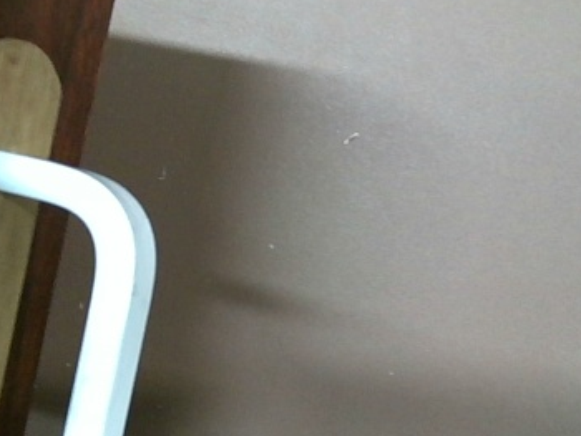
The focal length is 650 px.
### What's the 3D distance the point at (576, 140) to the point at (445, 194)? Use a full sentence.
The direct distance between the point at (576, 140) and the point at (445, 194) works out to 5.6 cm.

### handle visible?
yes

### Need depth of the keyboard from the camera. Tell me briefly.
I don't see any keyboard in this image.

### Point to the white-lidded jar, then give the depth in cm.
This image doesn't seem to have a white-lidded jar in it.

